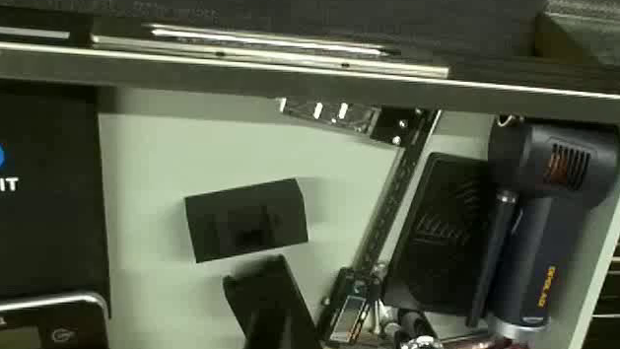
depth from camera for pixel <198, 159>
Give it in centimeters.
48.1
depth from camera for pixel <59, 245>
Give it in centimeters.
45.9
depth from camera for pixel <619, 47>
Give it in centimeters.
144.4
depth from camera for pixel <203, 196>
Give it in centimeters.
48.8
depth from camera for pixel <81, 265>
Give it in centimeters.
46.9
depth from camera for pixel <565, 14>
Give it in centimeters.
139.5
